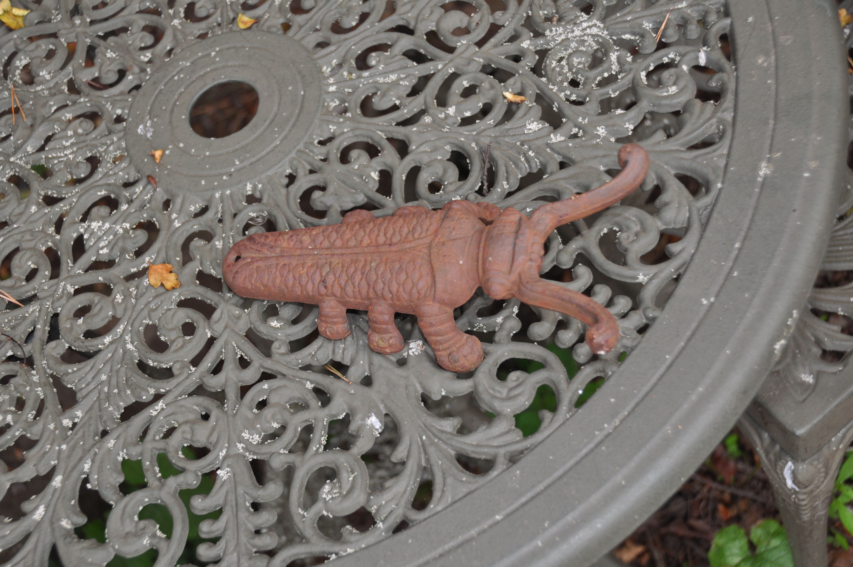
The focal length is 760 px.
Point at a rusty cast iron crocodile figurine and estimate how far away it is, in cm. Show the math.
Pixel: (427, 267)
Opposite edges: (229, 284), (642, 178)
Apparent size = sqrt((642 - 229)**2 + (284 - 178)**2) = 426 px
Physical size ~ 25.5 cm
Distance from the camera = focal length * physical size / apparent size = 760 * 25.5 / 426 = 45.5 cm
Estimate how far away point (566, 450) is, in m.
0.419
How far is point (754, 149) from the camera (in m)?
0.470
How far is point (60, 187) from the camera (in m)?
0.611
